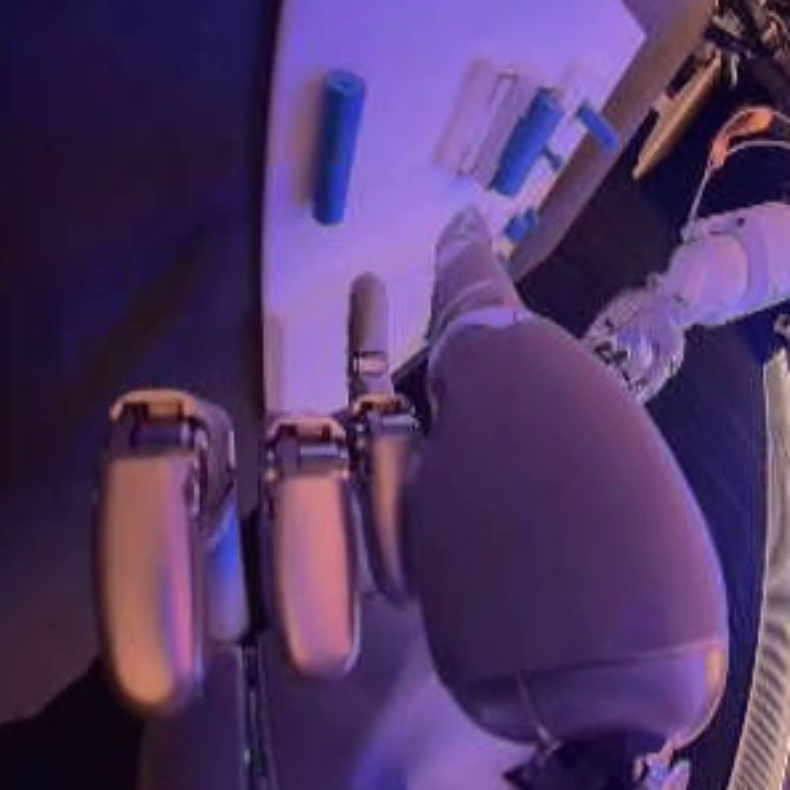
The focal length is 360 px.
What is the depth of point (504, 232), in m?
0.375
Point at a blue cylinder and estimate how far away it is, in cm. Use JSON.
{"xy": [341, 91], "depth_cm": 9.8}
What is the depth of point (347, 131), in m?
0.108
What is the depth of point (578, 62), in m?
0.224
